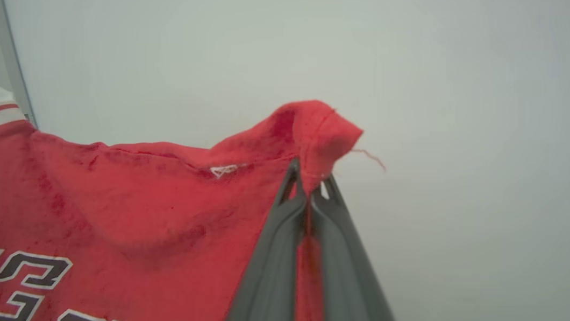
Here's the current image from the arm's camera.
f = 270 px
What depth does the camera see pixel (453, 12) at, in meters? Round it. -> 0.29
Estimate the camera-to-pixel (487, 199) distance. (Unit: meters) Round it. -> 0.33
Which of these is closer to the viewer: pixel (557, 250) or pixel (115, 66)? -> pixel (557, 250)
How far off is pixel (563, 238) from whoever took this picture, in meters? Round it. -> 0.29
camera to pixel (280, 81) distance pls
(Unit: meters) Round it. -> 0.43
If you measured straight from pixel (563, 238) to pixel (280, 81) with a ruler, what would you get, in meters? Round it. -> 0.45
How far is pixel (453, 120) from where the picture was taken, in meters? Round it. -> 0.32
